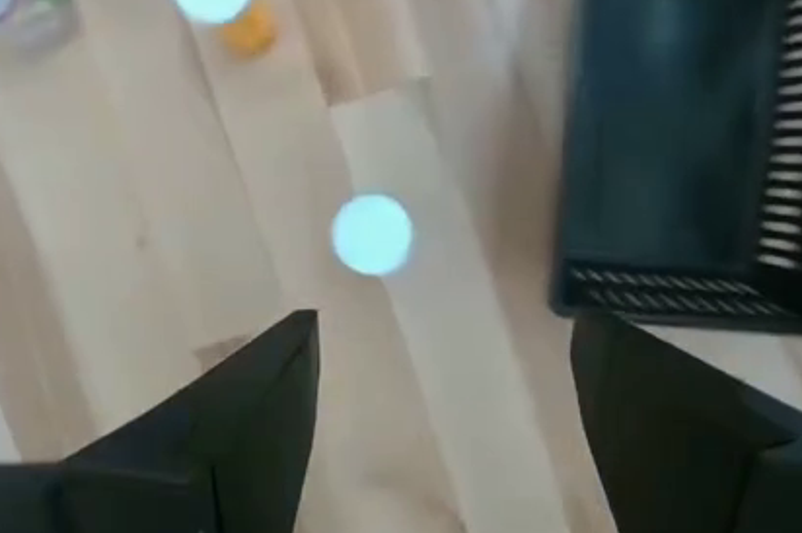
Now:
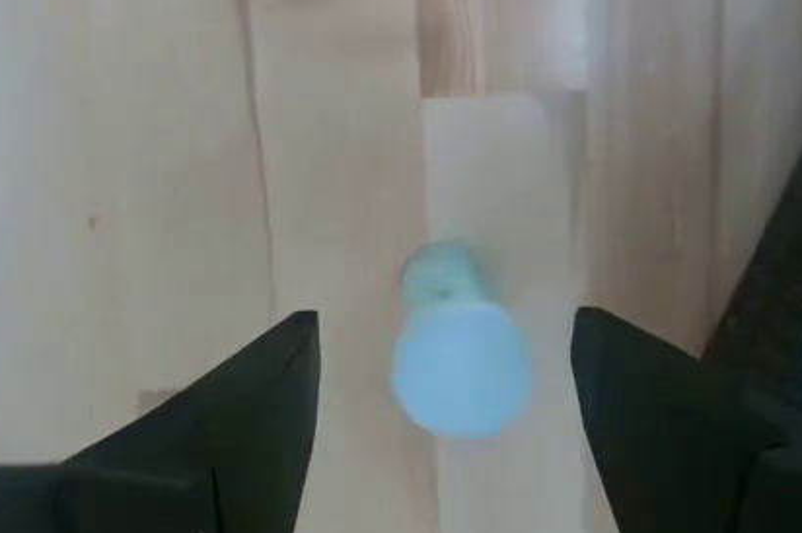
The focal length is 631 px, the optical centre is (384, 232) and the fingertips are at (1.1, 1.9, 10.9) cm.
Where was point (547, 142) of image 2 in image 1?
[412, 115]
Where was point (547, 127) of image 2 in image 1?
[410, 106]
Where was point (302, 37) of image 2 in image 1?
[245, 90]
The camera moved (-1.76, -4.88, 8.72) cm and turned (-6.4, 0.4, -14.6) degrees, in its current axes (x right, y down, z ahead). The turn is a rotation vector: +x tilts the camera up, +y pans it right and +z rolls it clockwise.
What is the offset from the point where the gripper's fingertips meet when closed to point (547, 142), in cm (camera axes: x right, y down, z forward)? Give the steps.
Same point in image 1: (412, 115)
Lens distortion: small
Without the rotation = (412, 115) rotated by (6.4, -0.4, 14.6) degrees = (447, 52)
Shift in x = 447 - 547 = -100 px
Pixels from centre = 447 - 384 = 63 px
Depth = (focal length * move right - pixels from centre * move ahead) / shift = (631 * (-1.76) - 63 * 8.72) / (-100) = (-1110.56 - 549.36) / (-100) = -1659.92 / (-100) = 16.6 cm
Right of the camera = (x - centre x) * depth / focal length = (547 - 384) * 16.6 / 631 = 4.3 cm
Down from the camera = (y - centre y) * depth / focal length = (142 - 232) * 16.6 / 631 = -2.4 cm
Offset = (right, down, depth) - fingertips = (4.3, -2.4, 16.6) - (1.1, 1.9, 10.9) = (3.2, -4.3, 5.7) cm
Is that point where the fingertips would close? no
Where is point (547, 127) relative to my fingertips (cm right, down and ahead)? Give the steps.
Same point in image 1: (410, 106)
Lens distortion: small
Without the rotation = (410, 106) rotated by (6.4, -0.4, 14.6) degrees = (447, 42)
Shift in x = 447 - 547 = -100 px
Pixels from centre = 447 - 384 = 63 px
Depth = (focal length * move right - pixels from centre * move ahead) / shift = (631 * (-1.76) - 63 * 8.72) / (-100) = (-1110.56 - 549.36) / (-100) = -1659.92 / (-100) = 16.6 cm
Right of the camera = (x - centre x) * depth / focal length = (547 - 384) * 16.6 / 631 = 4.3 cm
Down from the camera = (y - centre y) * depth / focal length = (127 - 232) * 16.6 / 631 = -2.8 cm
Offset = (right, down, depth) - fingertips = (4.3, -2.8, 16.6) - (1.1, 1.9, 10.9) = (3.2, -4.7, 5.7) cm
Is that point where the fingertips would close? no
